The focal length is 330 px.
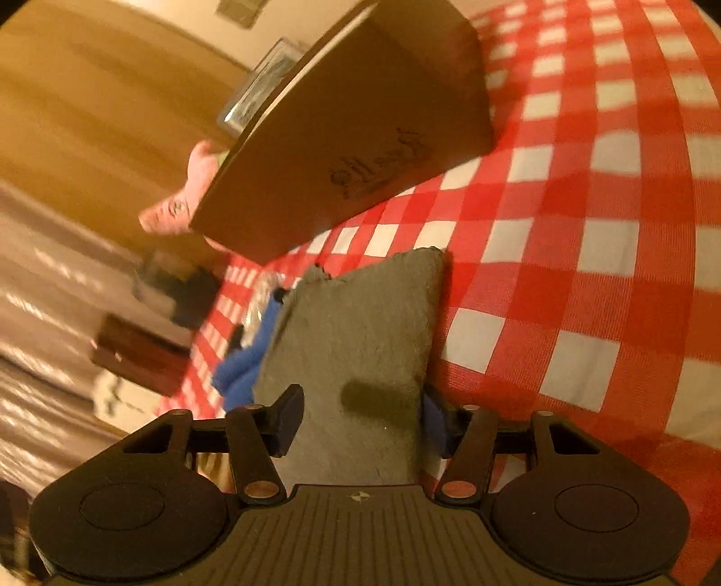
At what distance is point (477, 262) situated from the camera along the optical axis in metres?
0.171

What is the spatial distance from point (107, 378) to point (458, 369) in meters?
1.524

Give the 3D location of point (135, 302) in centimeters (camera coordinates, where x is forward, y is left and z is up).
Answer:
(127.5, 101.0, 4.2)

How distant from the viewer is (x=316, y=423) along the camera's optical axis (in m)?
0.189

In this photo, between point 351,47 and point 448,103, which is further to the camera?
point 448,103

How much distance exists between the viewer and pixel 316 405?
19.5 centimetres

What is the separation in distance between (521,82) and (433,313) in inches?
7.69

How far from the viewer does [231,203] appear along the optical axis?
30.7cm

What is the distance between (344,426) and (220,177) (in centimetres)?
23.6

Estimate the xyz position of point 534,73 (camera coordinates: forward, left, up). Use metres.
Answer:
(0.182, -0.132, 0.181)

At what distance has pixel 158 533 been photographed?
39mm

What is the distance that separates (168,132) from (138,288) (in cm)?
34.7

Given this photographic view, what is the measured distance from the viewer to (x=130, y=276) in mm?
1230

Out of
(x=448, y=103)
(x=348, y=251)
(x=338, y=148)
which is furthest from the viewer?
(x=348, y=251)

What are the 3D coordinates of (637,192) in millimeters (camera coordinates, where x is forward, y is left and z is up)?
(107, -126, 54)

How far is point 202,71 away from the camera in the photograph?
56.4cm

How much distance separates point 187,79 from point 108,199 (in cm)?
32.0

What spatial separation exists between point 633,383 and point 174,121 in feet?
2.694

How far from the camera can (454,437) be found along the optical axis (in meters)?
0.092

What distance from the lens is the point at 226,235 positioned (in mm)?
373

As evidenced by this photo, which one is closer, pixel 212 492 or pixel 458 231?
pixel 212 492

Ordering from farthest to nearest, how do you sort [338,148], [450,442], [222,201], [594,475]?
[222,201], [338,148], [450,442], [594,475]

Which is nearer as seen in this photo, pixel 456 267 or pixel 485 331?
pixel 485 331
